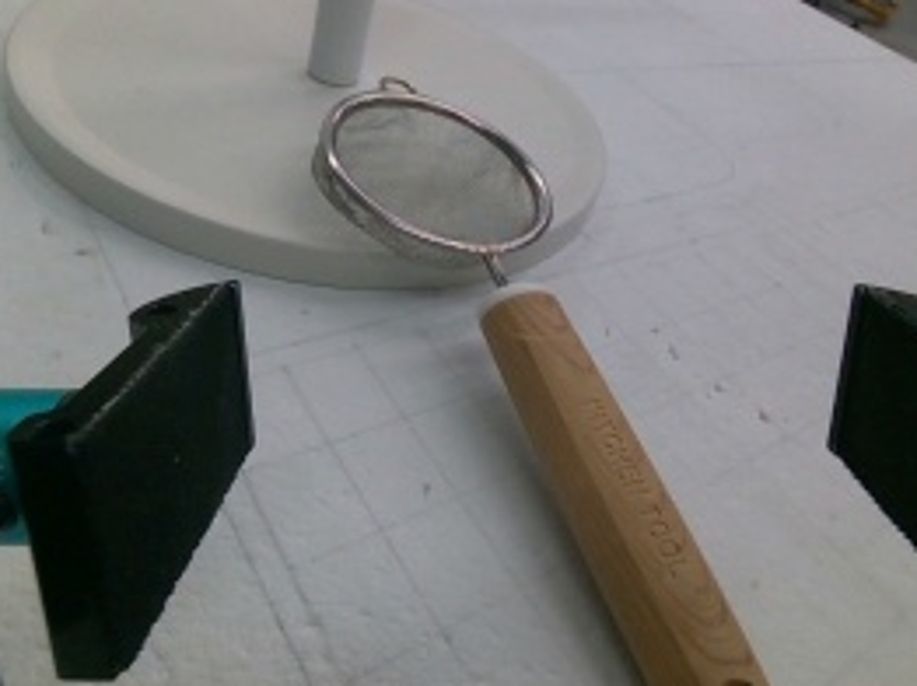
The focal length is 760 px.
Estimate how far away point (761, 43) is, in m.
0.50
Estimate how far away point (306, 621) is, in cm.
13.9
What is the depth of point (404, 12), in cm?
34.2
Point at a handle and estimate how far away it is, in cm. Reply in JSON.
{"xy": [642, 551], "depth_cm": 14.9}
